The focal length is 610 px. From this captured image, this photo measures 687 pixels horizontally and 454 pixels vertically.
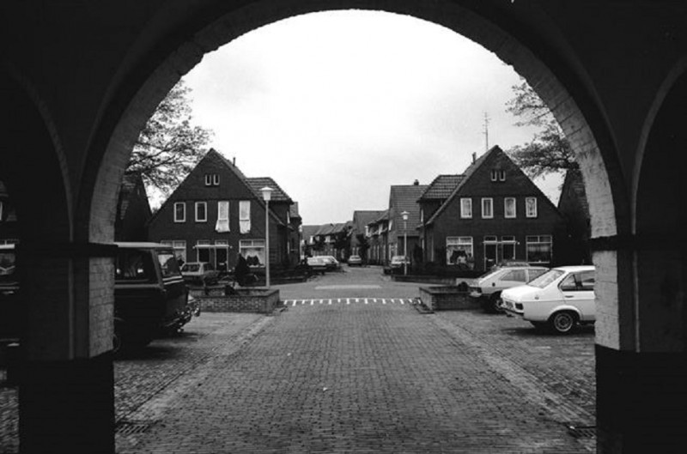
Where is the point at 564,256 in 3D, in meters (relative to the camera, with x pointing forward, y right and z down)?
(35.62, 12.90, 1.70)

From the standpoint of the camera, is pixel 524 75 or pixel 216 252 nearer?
pixel 524 75

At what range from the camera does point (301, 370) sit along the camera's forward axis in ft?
33.7

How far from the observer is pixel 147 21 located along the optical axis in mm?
5328

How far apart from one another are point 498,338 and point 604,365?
326 inches

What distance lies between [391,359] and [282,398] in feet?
11.3

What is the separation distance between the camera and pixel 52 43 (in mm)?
5234

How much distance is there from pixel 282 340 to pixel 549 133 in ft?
67.5

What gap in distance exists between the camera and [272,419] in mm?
7246

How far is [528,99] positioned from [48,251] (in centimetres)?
2648

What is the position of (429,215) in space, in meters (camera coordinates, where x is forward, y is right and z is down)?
(51.62, 7.29, -0.94)

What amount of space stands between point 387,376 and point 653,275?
16.4ft

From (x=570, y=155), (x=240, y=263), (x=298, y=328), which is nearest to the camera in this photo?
(x=298, y=328)

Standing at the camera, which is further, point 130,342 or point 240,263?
point 240,263

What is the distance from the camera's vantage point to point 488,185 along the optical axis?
4731cm

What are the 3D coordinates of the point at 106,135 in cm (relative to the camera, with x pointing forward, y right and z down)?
(573, -223, -86)

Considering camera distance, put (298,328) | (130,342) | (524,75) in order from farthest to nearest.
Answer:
1. (298,328)
2. (130,342)
3. (524,75)

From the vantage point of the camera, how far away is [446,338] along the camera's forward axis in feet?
46.2

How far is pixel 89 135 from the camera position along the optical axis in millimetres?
5566

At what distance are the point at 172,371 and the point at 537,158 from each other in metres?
24.3

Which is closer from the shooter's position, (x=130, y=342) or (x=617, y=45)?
(x=617, y=45)

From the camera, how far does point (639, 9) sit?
5.29 m

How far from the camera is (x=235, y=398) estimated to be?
8367mm
